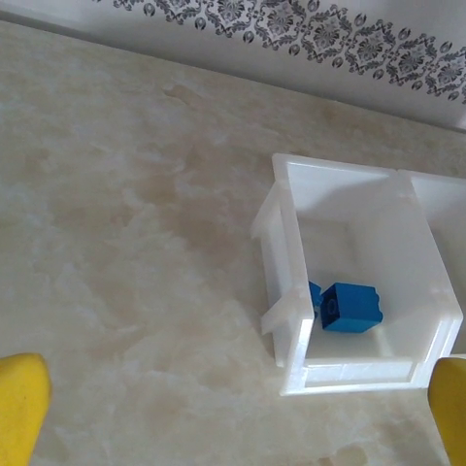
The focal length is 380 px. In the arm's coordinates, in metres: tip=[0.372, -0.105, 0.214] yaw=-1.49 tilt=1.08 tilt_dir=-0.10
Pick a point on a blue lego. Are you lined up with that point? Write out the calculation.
Blue lego: at (349, 308)
Where the gripper would land, going straight down: (146, 447)
Error right in the image ≈ 0.146 m
Error up in the image ≈ 0.101 m
Image right, in the arm's axes = (cos(yaw), sin(yaw)) = (cos(-1.49), sin(-1.49)) = (0.081, -0.997)
Image up, in the arm's axes = (-sin(yaw), cos(yaw)) = (0.997, 0.081)
Move = error right × image right + error up × image up = 0.146 × (0.081, -0.997) + 0.101 × (0.997, 0.081) = (0.113, -0.137) m
Target = tip + move = (0.372, -0.105) + (0.113, -0.137) = (0.485, -0.242) m
Length of the move = √(0.113² + (-0.137)²) = 0.178 m
Lined up (within 0.02 m)? 0.178 ≥ 0.02, so no
